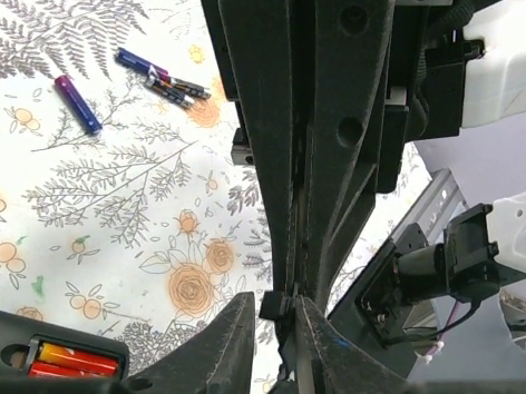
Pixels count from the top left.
The purple battery @ column 67, row 89 lies roughly 248 mm from the fingertips.
